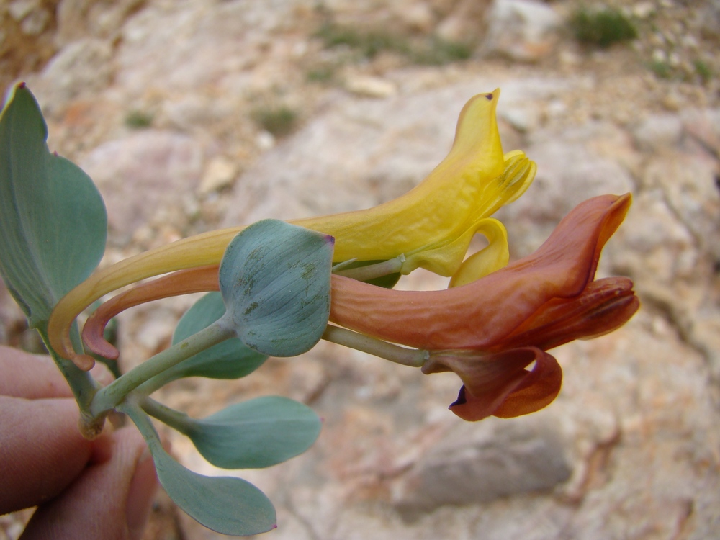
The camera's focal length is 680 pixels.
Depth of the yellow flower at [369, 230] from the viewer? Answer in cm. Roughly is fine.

7 cm

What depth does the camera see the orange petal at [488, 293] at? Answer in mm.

60 mm

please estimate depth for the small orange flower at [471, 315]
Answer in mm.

60 mm

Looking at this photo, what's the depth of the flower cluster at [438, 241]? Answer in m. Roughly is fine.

0.07 m

